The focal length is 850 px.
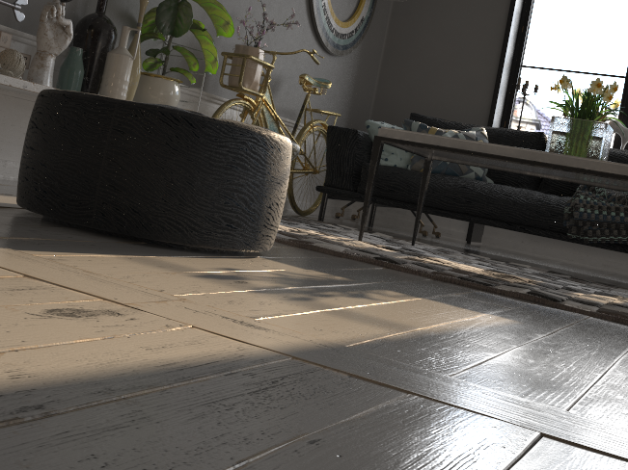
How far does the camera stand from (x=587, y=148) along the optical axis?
11.3ft

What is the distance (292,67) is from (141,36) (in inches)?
67.1

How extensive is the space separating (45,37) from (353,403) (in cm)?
266

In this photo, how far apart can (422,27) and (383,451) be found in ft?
20.0

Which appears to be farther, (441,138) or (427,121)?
(427,121)

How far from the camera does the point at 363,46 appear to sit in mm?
6345

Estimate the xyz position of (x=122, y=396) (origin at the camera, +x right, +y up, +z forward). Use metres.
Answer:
(-0.18, -0.15, 0.80)

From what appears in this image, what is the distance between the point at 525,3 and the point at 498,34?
1.22 ft

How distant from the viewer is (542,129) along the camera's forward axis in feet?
120

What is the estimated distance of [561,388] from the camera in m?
1.29

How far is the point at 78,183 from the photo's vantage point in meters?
2.03

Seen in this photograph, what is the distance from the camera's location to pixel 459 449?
33.6 inches

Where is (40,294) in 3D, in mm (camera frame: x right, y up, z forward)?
(-383, -83, 1195)

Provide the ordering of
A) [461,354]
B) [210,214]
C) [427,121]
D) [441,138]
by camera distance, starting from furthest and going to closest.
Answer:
1. [427,121]
2. [441,138]
3. [210,214]
4. [461,354]

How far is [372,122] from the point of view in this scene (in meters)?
5.09

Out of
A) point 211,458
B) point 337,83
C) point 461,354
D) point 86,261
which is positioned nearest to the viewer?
point 211,458

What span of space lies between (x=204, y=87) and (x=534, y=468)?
3.95 metres

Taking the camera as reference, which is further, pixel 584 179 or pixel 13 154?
pixel 584 179

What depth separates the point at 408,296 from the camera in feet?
6.92

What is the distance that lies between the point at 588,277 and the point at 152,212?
11.1 ft

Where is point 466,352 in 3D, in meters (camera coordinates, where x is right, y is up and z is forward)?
(0.25, -0.19, 1.43)

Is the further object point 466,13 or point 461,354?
point 466,13

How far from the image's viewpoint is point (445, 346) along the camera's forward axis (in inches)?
57.3
